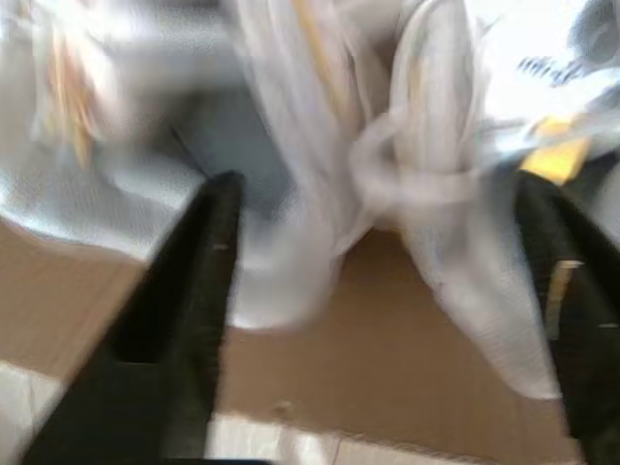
[request] Range to point 340,155?
[reply] Approximately 0.131 metres.
[request] Find the distance between point 282,87 and the camera.
[reply] Approximately 0.124 metres.
[request] So how far away from us is point 301,290 in this picture?
[reply] Approximately 0.159 metres.
[request] Please tell me the depth of point 380,423 as seen from the camera.
[reply] Approximately 0.164 metres.
[request] Does point 7,168 fall at a range of less than 0.3 metres from the camera?
[reply] Yes.
[request] Q: distance between point 340,155 and point 7,168?
[reply] Approximately 0.085 metres.
